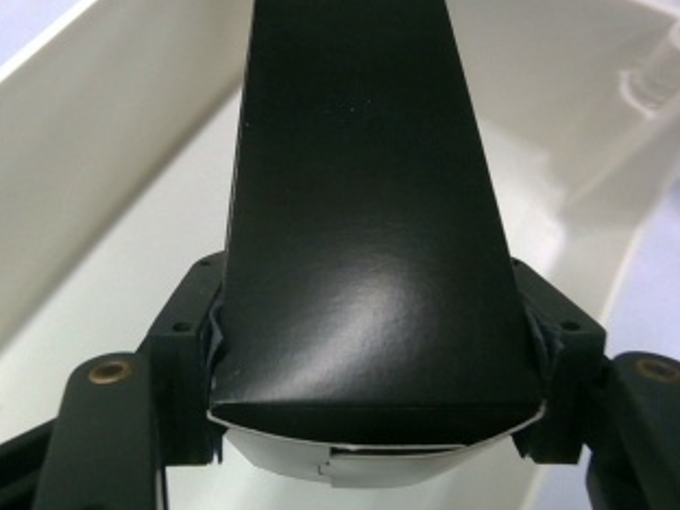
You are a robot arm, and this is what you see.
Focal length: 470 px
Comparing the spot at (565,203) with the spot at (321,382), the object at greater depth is the spot at (565,203).
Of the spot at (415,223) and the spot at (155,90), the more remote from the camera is the spot at (155,90).
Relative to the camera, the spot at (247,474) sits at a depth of 17.3cm.
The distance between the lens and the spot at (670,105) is 16.7cm.
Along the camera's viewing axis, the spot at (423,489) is 17.4cm out.
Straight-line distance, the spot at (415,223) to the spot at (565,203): 15.6cm.
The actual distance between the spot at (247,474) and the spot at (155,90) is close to 15.9cm.
